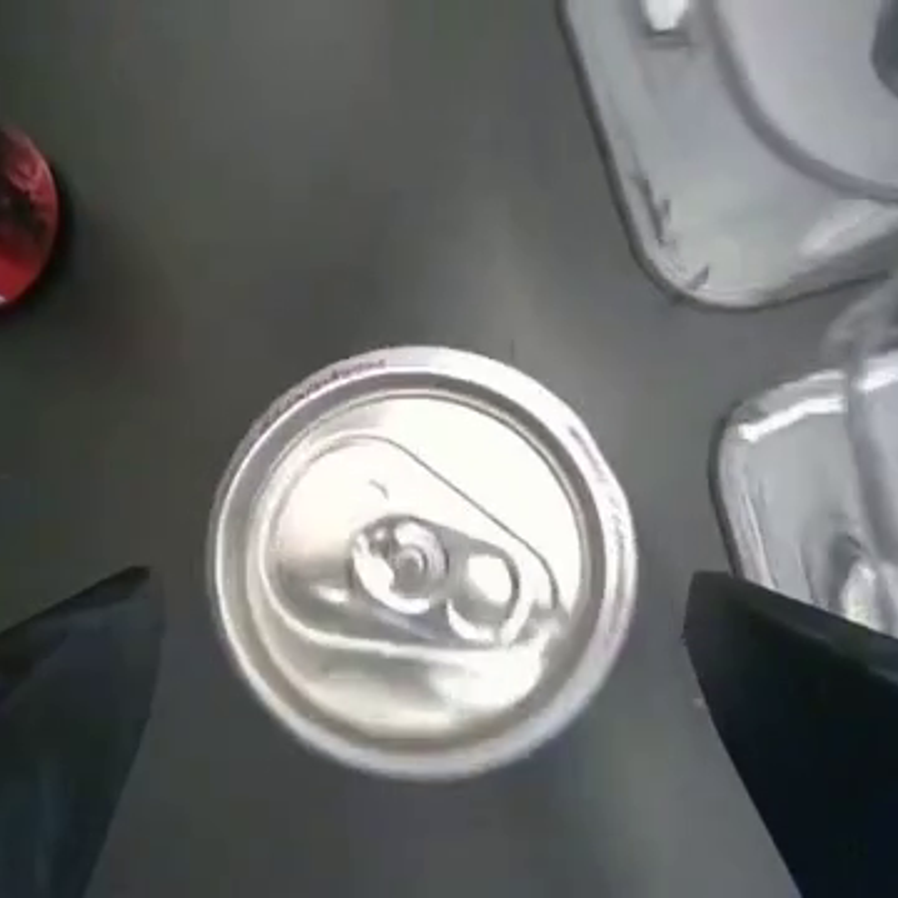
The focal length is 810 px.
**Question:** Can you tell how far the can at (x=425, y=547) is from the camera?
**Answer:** 4.6 inches

